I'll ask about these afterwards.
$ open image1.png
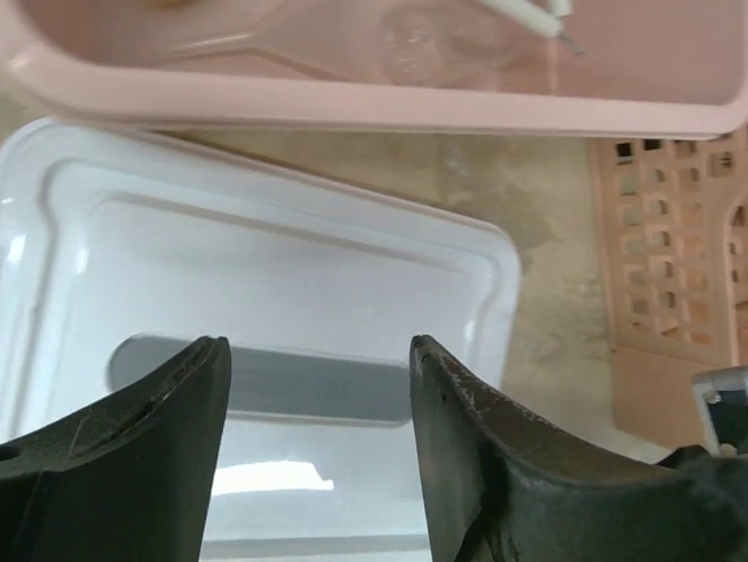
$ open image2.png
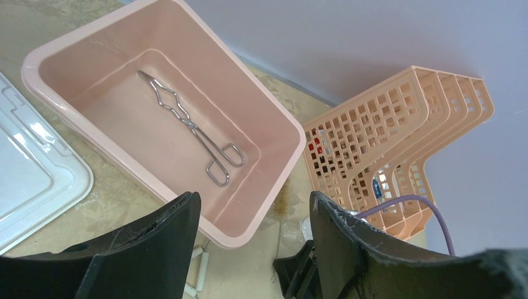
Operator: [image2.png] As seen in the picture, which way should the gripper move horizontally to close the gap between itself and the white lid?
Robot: left
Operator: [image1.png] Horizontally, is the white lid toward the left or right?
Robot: left
